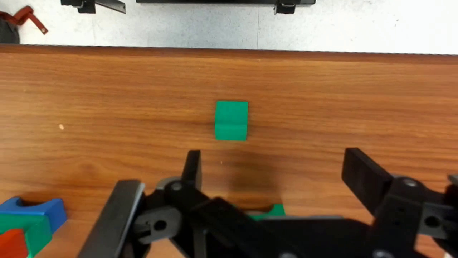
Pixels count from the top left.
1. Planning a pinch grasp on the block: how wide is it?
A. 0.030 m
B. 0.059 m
A
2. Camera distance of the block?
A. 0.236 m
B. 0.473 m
A
